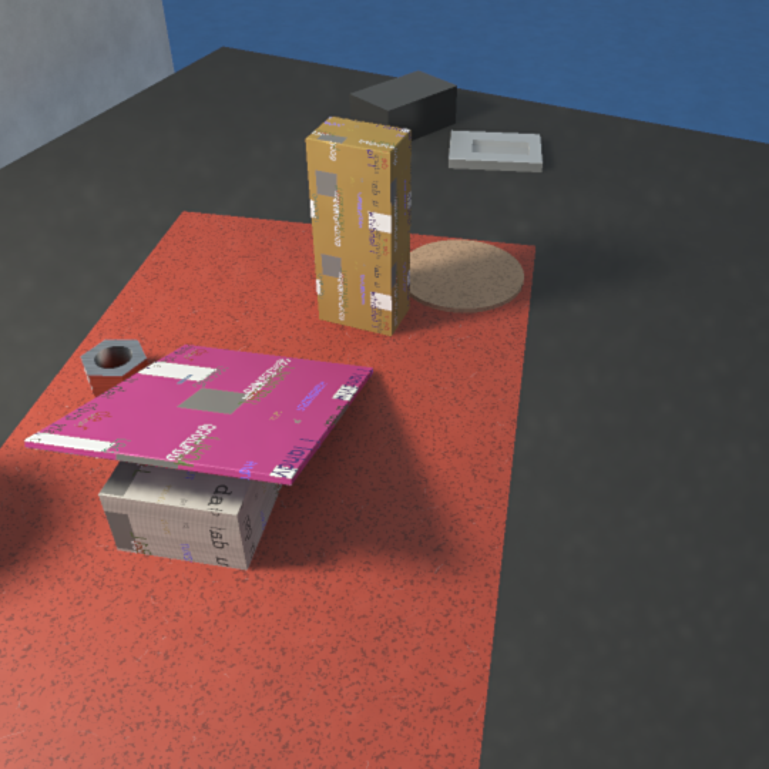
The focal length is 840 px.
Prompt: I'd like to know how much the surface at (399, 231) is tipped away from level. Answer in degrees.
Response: Around 90 degrees.

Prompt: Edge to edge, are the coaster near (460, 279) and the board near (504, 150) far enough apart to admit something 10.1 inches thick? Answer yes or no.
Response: No.

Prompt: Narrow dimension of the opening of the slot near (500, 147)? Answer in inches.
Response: Around 1.2 inches.

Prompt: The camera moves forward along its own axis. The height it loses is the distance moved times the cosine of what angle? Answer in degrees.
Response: Around 49 degrees.

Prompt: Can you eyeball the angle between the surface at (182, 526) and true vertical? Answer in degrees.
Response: Around 0 degrees.

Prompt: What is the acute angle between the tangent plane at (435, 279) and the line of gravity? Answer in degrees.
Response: Around 90 degrees.

